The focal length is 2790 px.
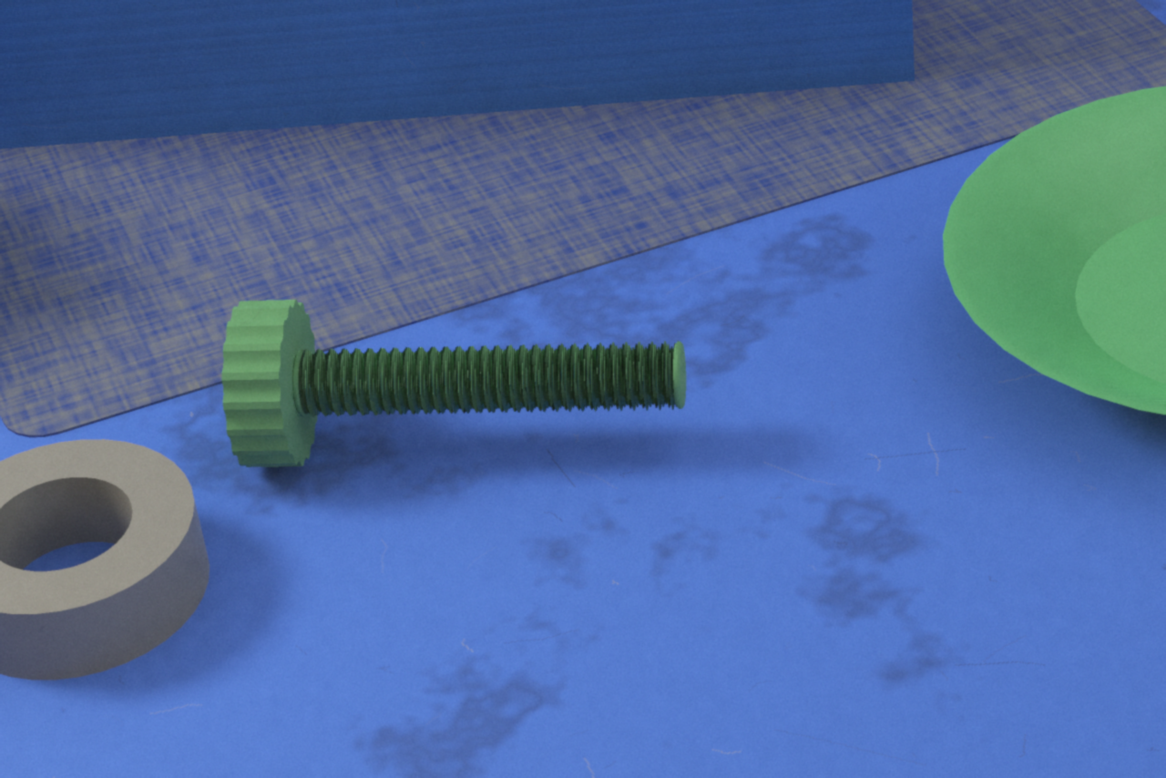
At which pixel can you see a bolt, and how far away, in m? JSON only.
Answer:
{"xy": [313, 383], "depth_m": 0.637}

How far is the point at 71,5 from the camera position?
748 millimetres

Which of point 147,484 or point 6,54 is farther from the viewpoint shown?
point 6,54

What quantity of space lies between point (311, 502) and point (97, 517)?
4.8 centimetres

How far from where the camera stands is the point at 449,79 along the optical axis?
760mm

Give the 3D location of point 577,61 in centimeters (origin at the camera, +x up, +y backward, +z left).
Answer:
(8.9, -75.5, 0.1)

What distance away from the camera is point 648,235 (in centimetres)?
71.0

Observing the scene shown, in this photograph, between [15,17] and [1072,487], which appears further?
[15,17]

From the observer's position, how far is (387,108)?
30.14 inches

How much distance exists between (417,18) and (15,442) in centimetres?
16.5

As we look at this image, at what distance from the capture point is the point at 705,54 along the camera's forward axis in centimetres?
75.3

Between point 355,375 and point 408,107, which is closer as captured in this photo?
point 355,375

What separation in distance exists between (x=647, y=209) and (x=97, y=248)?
0.474ft

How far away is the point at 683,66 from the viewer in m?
0.756

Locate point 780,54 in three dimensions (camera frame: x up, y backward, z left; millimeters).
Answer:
(90, -753, -53)

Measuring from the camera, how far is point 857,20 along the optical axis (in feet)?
2.447

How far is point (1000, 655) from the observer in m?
0.576

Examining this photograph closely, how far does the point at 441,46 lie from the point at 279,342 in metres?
0.153
